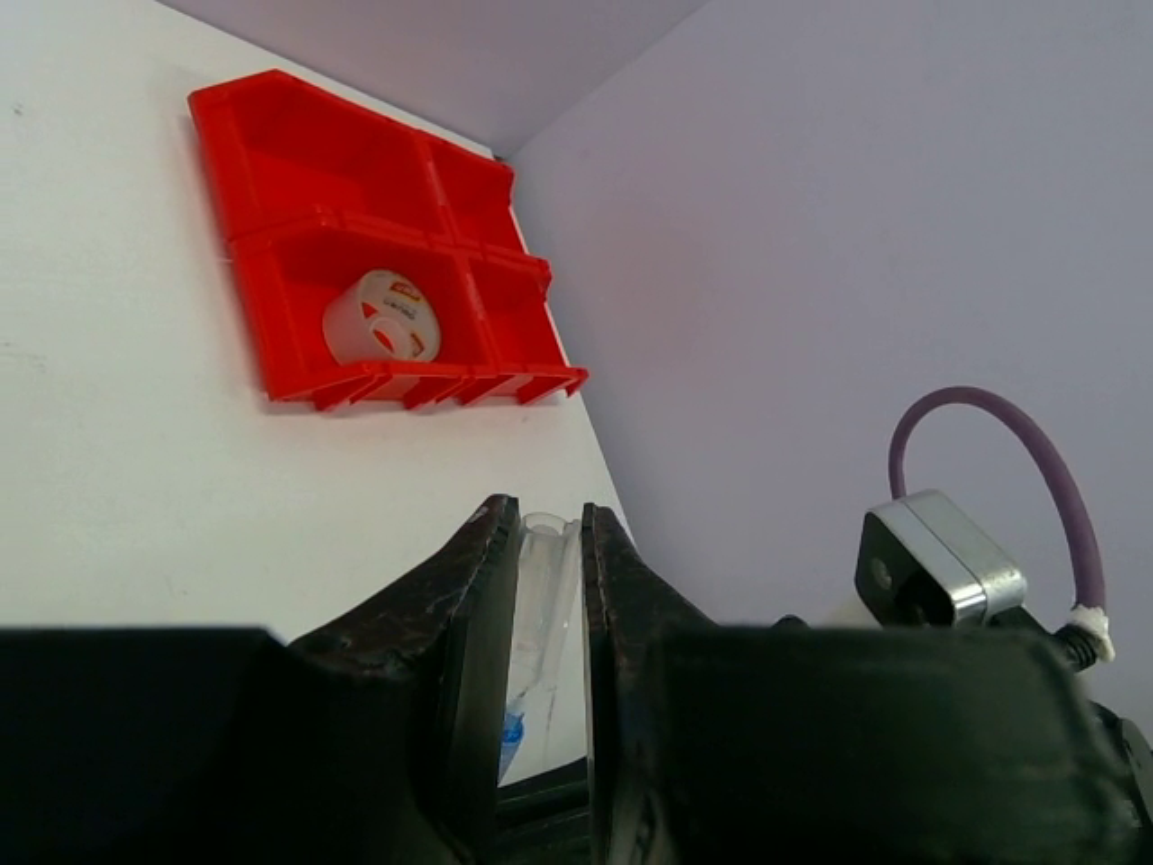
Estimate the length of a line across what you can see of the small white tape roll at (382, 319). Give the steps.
Physical size ≈ 9.2 cm
Edges: (324, 318), (434, 315)
Apparent size = √((434 - 324)² + (318 - 315)²) = 110 px
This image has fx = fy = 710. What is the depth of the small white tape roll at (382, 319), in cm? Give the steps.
Depth = focal length × physical size / apparent size = 710 × 9.2 / 110 = 59.4 cm
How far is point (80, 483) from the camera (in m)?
0.375
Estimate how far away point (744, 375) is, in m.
0.774
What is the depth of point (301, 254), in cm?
51.0
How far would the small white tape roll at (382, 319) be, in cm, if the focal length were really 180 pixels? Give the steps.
Depth = focal length × physical size / apparent size = 180 × 9.2 / 110 = 15.1 cm
